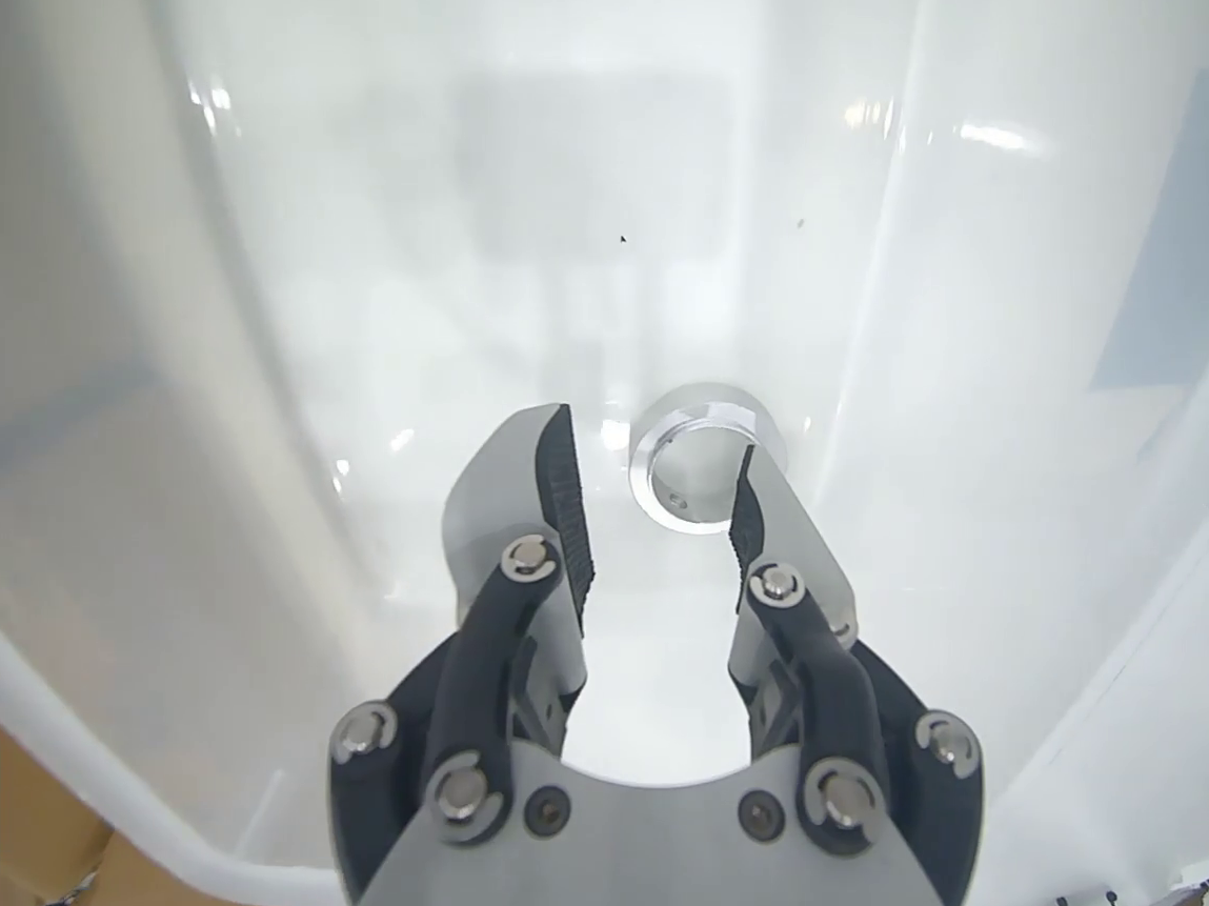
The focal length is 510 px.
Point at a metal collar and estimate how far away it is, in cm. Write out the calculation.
Location: (701, 407)
Opposite edges: (645, 511), (757, 398)
Apparent span = sqrt((757 - 645)^2 + (511 - 398)^2) = 159 px
True span: about 5.0 cm
Depth = focal length * true span / apparent span = 510 * 5.0 / 159 = 16.0 cm
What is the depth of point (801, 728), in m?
0.069
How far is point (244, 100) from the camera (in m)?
0.111
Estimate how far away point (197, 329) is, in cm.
13.7
